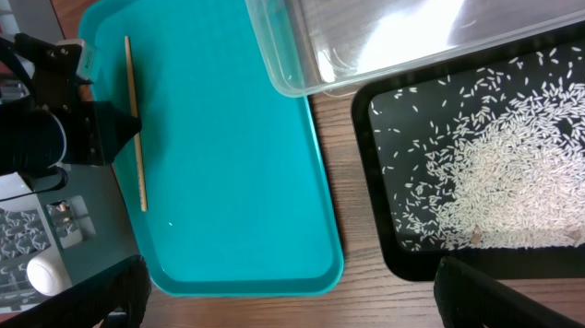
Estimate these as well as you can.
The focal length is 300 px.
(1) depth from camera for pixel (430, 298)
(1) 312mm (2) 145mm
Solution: 1
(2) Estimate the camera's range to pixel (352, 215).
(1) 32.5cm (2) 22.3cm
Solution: 1
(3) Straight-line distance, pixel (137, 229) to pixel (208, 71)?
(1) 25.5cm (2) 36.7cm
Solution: 1
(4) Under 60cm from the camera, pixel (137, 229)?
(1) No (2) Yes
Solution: 2
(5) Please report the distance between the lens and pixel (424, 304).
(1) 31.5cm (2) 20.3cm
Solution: 1
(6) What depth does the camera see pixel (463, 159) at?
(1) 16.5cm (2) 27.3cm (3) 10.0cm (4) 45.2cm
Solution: 2
